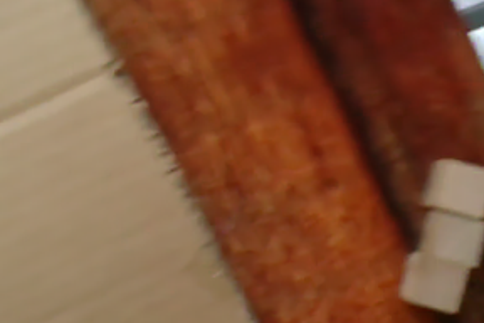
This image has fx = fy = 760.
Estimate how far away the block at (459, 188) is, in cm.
30.4
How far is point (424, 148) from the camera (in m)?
0.315
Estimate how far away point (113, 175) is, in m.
0.303
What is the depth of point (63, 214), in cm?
30.2
